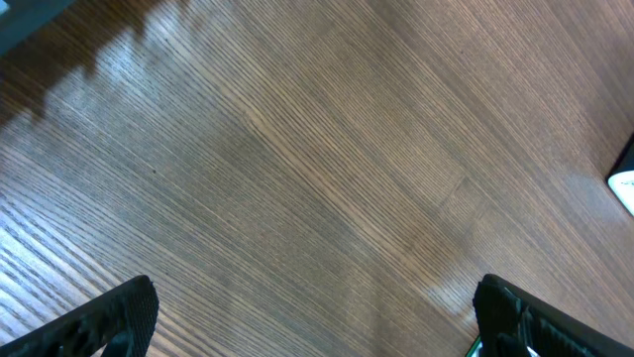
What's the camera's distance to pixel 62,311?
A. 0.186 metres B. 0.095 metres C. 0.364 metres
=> A.
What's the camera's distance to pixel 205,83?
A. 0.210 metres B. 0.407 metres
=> A.
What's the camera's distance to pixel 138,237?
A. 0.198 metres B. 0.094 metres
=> A.
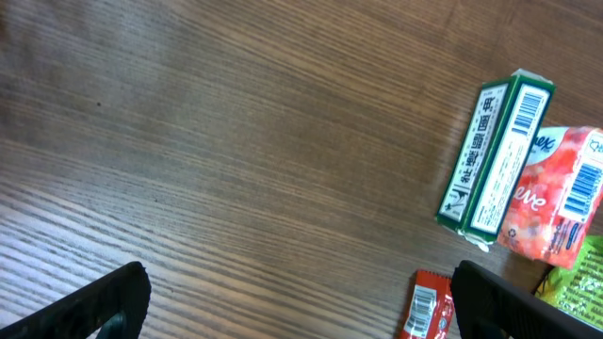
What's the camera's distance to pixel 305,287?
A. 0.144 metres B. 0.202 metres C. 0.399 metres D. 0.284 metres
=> B.
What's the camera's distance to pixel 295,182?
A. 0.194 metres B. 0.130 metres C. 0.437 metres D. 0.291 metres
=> A.
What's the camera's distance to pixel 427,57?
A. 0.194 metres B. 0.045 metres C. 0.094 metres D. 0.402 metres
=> A.
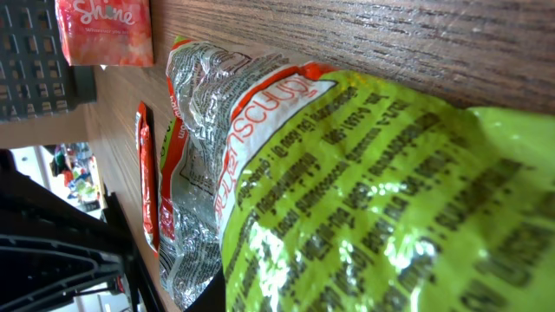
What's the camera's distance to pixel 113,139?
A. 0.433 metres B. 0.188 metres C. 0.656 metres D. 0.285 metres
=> A.
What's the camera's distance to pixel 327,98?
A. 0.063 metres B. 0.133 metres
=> A.
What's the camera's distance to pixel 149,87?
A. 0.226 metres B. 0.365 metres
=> A.
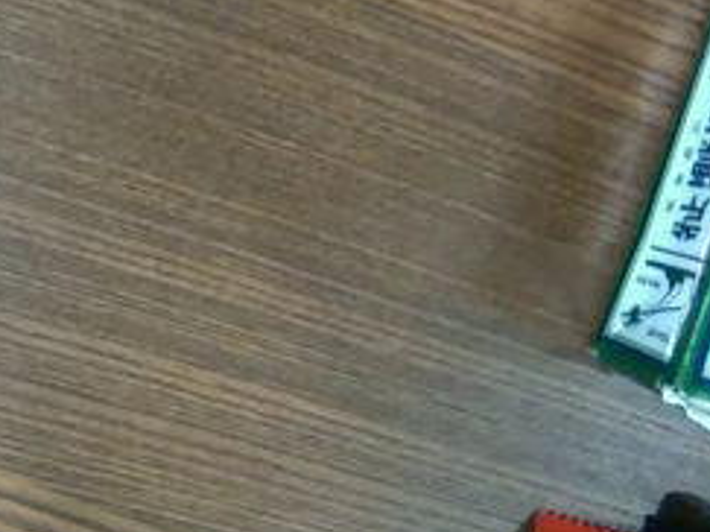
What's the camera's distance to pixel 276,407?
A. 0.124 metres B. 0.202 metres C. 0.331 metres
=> B.
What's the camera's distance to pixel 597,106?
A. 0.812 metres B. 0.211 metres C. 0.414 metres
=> B.
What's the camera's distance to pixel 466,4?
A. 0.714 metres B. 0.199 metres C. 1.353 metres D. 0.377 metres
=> B.
